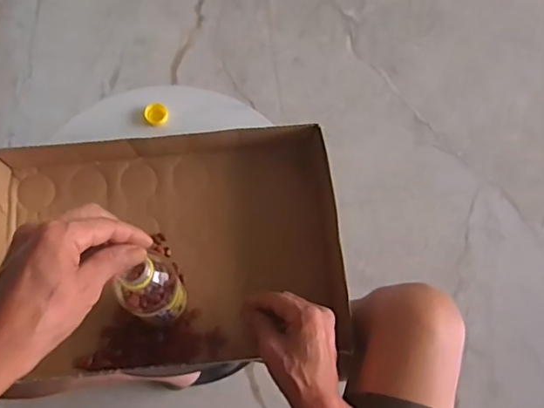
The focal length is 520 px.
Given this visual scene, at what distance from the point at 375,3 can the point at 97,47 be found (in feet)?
2.402

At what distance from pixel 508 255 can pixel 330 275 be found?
68.9 centimetres

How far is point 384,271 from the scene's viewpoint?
1.120 metres

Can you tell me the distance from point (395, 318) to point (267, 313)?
5.39 inches

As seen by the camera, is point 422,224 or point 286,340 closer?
point 286,340

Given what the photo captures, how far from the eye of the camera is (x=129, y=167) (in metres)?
0.678

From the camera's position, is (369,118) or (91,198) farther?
(369,118)

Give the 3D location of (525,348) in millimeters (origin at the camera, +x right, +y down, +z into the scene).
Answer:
(519, 296, 1080)

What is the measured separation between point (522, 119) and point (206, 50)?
79.0 centimetres

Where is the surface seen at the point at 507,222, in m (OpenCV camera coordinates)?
(0.519, 0.041, 1.161)

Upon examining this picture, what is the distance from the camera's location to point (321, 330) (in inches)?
20.22

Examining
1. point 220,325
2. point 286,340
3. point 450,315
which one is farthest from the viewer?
point 220,325

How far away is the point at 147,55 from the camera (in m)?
1.286

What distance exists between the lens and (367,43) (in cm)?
133.8

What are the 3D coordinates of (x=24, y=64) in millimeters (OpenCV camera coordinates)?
(-608, -344, 1266)

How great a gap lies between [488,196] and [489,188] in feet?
0.062

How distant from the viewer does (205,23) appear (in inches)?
52.40

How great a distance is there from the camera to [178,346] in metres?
0.619

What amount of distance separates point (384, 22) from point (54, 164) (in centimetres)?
99.9

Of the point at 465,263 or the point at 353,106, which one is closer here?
the point at 465,263

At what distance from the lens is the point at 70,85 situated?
1.218 m

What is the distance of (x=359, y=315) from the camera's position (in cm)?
60.7

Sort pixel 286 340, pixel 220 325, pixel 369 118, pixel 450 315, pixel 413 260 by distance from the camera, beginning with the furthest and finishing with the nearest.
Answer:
1. pixel 369 118
2. pixel 413 260
3. pixel 220 325
4. pixel 450 315
5. pixel 286 340
